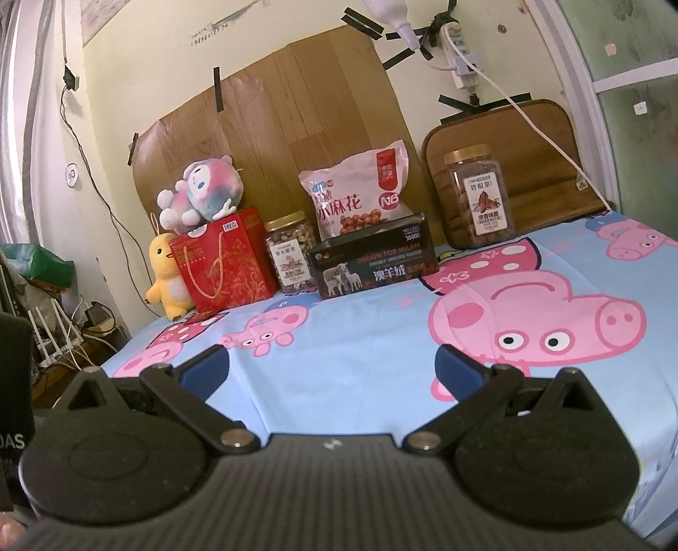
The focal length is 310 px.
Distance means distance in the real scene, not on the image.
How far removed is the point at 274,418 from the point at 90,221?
0.885 m

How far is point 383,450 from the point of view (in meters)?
0.053

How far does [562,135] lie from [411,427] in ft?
2.260

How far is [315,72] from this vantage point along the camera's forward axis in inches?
23.79

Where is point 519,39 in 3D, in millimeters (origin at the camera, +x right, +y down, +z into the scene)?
(431, -526, 472)

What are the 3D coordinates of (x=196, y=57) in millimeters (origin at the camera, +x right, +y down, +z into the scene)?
(-356, -568, 645)

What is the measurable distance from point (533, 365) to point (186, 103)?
2.941 feet

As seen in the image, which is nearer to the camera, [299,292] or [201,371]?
[201,371]

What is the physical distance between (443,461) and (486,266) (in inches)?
16.35

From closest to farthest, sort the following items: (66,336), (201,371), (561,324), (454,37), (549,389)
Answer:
(549,389) → (201,371) → (561,324) → (454,37) → (66,336)

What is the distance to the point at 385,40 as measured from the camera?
1.818ft

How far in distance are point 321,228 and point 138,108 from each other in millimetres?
679

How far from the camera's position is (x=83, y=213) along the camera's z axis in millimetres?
733

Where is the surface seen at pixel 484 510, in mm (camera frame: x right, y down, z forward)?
(24, 37, 34)

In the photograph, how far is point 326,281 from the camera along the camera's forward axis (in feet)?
1.696

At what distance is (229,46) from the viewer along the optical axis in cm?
62.1

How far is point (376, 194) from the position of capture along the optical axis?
23.98 inches

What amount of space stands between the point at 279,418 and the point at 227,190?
518 millimetres

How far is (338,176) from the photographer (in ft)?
2.086

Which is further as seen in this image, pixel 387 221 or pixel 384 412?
pixel 387 221

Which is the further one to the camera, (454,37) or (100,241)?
(100,241)

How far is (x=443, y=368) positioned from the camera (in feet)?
0.381

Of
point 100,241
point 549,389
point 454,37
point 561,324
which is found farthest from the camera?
point 100,241
